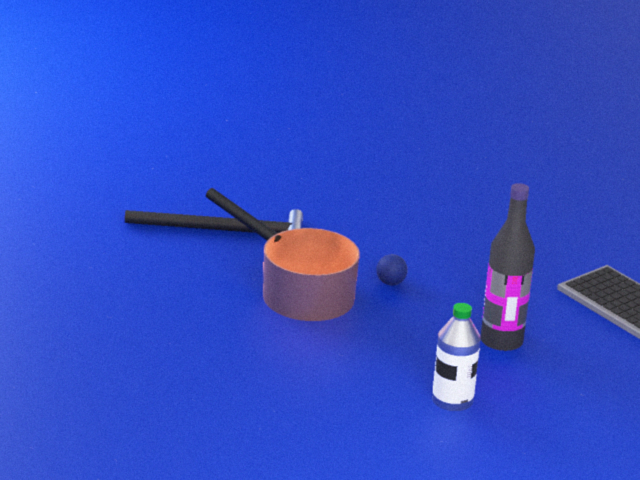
| the ball at (391, 269) camera range | 12 feet |
| the bottle at (509, 278) camera range | 12 feet |
| the pot at (304, 259) camera range | 12 feet |
| the point at (461, 363) camera range | 11 feet |
| the point at (281, 224) camera range | 13 feet |
| the point at (629, 445) camera range | 11 feet |
| the point at (220, 455) camera depth | 11 feet |
| depth to the point at (212, 38) | 16 feet |
